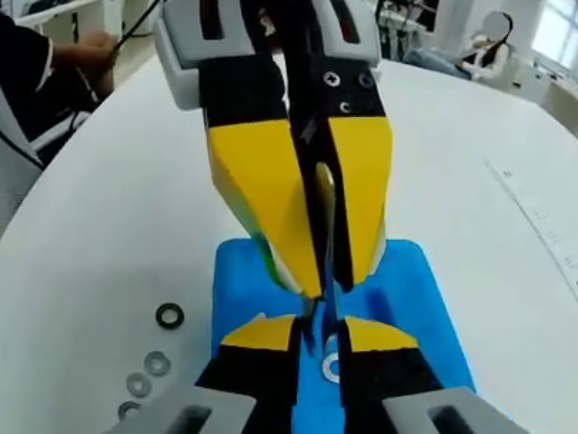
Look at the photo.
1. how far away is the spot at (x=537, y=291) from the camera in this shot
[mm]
214 mm.
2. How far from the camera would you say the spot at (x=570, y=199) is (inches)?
13.3 in.
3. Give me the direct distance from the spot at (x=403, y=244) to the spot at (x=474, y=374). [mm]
114 mm.
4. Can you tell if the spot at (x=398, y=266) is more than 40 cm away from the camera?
No.
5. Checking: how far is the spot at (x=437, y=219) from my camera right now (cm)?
27.4 cm.
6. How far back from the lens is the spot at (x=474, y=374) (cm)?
16.3 cm.
